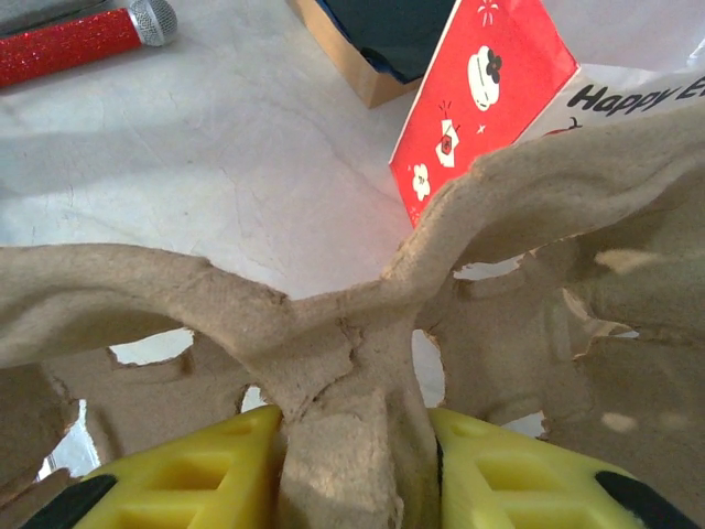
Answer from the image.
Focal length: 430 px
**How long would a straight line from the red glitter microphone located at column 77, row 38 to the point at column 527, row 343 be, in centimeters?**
around 53.7 cm

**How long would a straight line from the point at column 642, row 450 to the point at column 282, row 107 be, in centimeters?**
around 47.3 cm

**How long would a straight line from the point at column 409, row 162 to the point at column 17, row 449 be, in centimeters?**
around 40.4 cm

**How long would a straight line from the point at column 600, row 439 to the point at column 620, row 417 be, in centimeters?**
around 0.9 cm

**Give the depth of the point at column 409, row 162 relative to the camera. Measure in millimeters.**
around 444 mm

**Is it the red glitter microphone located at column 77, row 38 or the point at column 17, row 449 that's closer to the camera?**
the point at column 17, row 449

